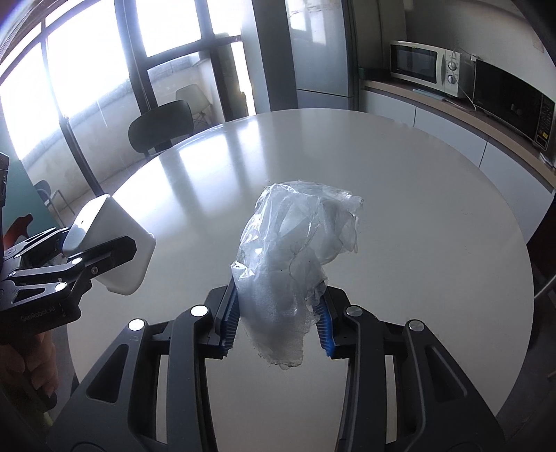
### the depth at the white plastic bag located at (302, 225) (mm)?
Roughly 91 millimetres

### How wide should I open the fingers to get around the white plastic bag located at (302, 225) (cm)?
Roughly 4.6 centimetres

